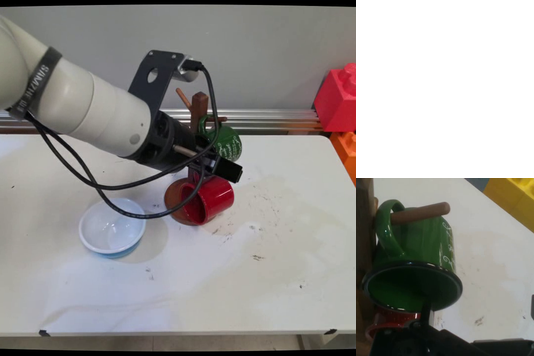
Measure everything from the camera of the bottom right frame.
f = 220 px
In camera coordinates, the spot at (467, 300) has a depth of 46.2 cm.
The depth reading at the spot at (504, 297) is 48.9 cm.
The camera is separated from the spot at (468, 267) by 50.3 cm.
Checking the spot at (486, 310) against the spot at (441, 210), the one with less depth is the spot at (441, 210).
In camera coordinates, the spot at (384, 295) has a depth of 22.1 cm.
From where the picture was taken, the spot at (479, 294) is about 47.7 cm away.
